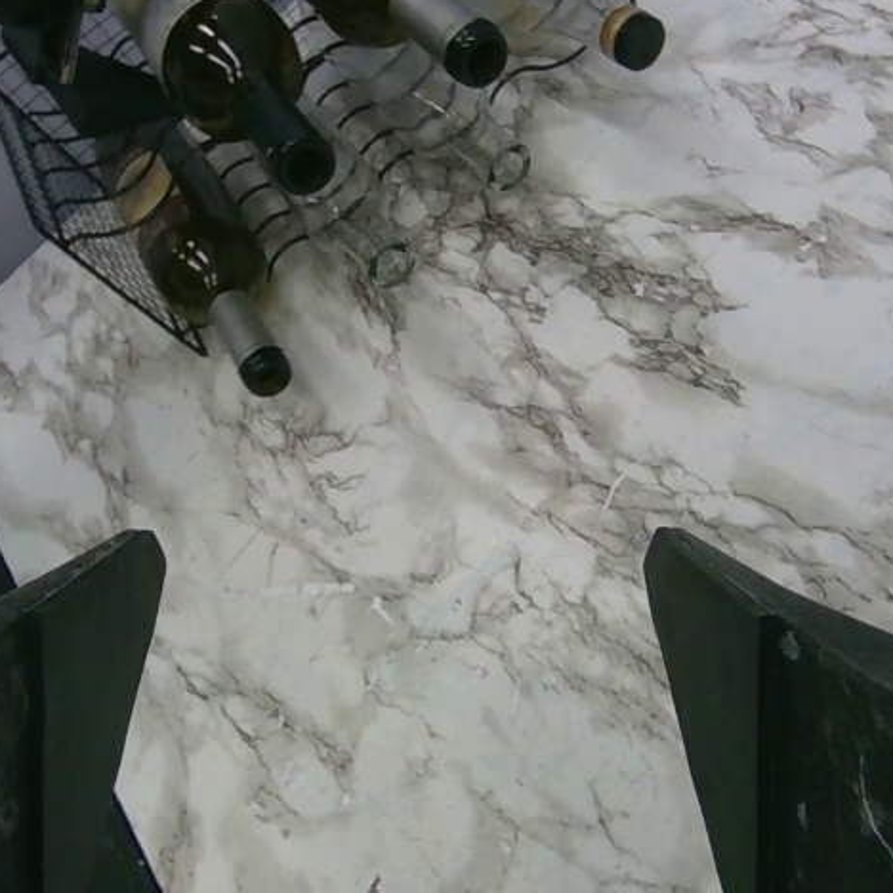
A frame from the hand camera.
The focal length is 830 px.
1. if the gripper stays where it is, does the labelled bottle at (203, 258) have to go left to line up with it? Return a boolean.
False
2. Does moving the gripper forward 26in result in the fingertips passing the wine bottle at (214, 39)? Return a boolean.
True
3. To narrow the gripper's gap from the wine bottle at (214, 39), is a move to the left or to the right needed?
Left
4. Which vertical direction in the frame gets the labelled bottle at (203, 258) over to the wine bottle at (214, 39)?
Up
